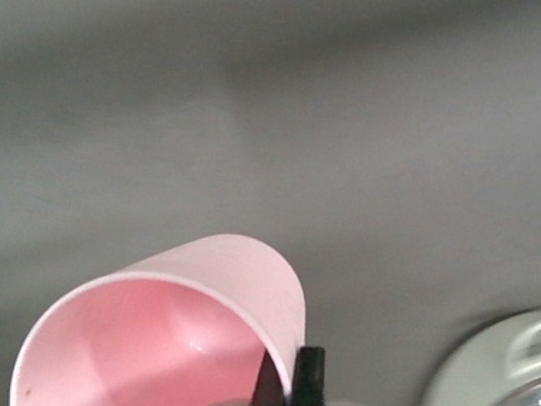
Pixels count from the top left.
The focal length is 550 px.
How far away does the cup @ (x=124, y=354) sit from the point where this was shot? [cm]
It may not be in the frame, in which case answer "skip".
Maybe 18 centimeters.
